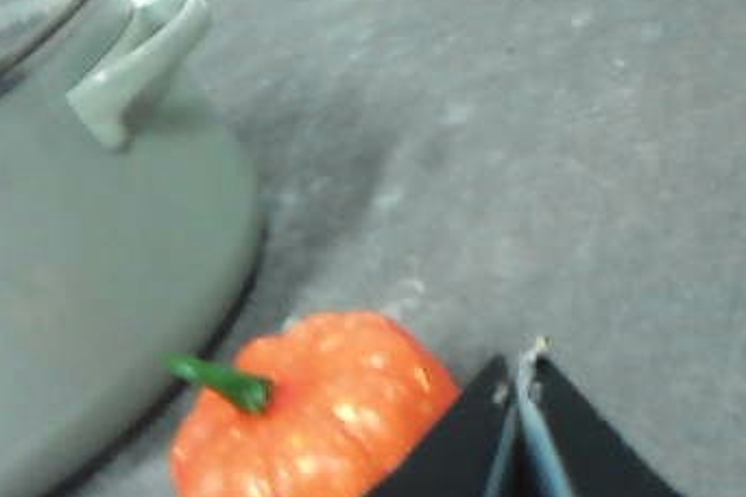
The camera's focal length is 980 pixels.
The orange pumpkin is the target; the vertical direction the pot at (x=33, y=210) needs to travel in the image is down.
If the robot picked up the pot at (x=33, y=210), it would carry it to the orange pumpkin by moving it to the right in the frame.
